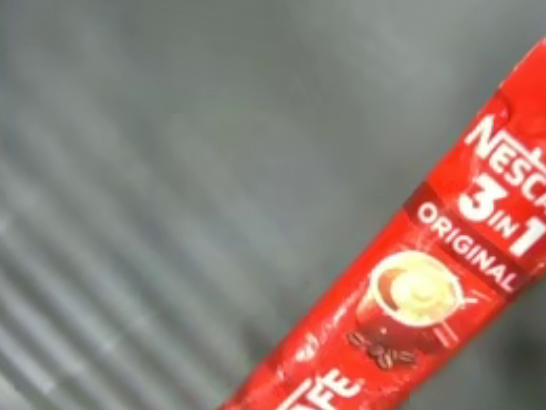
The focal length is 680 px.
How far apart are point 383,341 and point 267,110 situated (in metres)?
0.054

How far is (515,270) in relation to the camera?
0.429ft

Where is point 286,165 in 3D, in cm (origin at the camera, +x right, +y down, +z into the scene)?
(0.3, -0.8, 14.4)

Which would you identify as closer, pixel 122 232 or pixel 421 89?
pixel 421 89

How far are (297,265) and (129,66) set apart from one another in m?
0.054

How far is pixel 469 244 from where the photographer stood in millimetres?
132

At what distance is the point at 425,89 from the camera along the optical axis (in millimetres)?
129

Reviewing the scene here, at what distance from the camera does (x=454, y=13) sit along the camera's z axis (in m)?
0.123

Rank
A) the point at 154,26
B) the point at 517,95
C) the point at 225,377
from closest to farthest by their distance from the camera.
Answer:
the point at 517,95 → the point at 154,26 → the point at 225,377

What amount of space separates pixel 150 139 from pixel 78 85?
0.018 meters

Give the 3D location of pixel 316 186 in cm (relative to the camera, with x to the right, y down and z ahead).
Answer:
(0.9, -0.4, 14.4)

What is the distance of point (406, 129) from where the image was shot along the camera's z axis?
133mm

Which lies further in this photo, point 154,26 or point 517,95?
point 154,26

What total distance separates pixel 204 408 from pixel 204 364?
13 millimetres

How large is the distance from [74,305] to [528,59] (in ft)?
0.391

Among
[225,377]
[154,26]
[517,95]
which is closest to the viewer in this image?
[517,95]

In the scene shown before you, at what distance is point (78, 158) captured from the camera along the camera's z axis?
0.526ft

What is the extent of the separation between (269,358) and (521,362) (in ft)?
0.189

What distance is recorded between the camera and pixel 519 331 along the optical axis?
0.137m

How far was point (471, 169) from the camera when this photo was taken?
0.128 m

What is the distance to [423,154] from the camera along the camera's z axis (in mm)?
134

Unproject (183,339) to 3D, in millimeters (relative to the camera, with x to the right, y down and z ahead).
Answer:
(-20, 32, 168)

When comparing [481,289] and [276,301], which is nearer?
[481,289]
